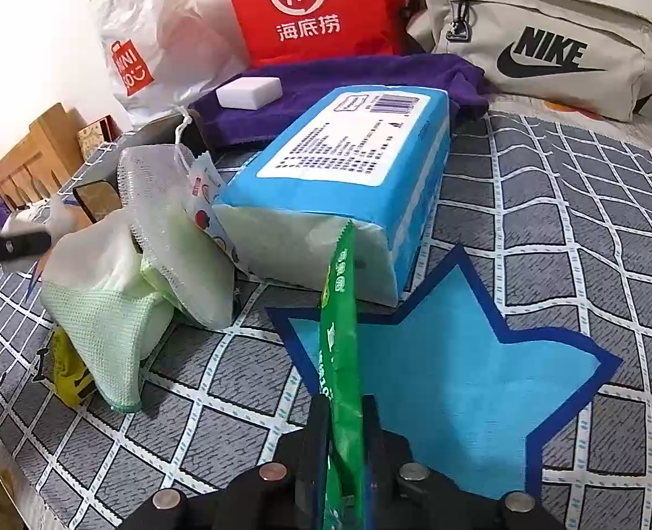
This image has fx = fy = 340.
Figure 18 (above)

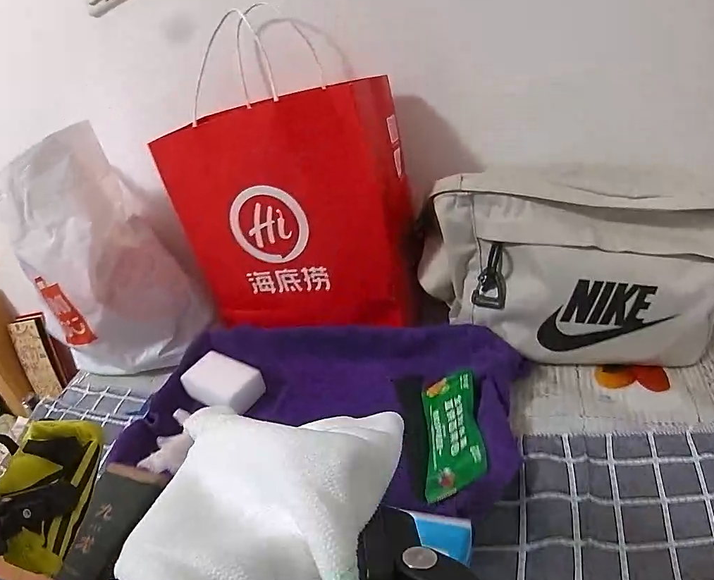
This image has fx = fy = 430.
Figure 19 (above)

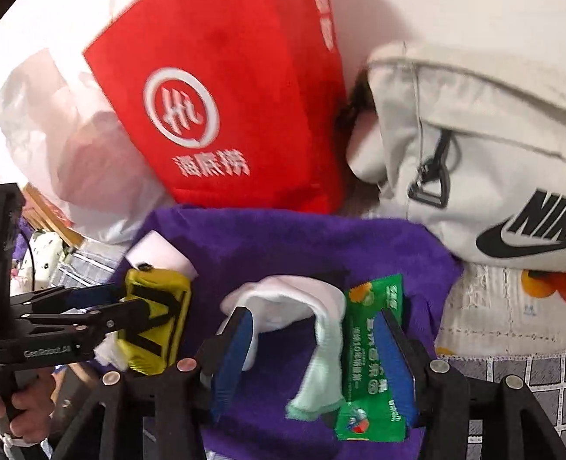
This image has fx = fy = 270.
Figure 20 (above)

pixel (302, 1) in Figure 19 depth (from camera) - 404 mm
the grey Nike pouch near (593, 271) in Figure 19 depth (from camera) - 343 mm
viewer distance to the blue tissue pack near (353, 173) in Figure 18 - 149 mm
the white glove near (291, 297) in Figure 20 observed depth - 141 mm
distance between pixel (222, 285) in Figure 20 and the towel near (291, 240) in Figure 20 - 83 mm
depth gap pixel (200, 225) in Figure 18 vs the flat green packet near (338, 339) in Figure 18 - 67 mm
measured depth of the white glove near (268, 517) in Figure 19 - 80 mm
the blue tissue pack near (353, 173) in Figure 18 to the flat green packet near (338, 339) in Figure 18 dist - 78 mm
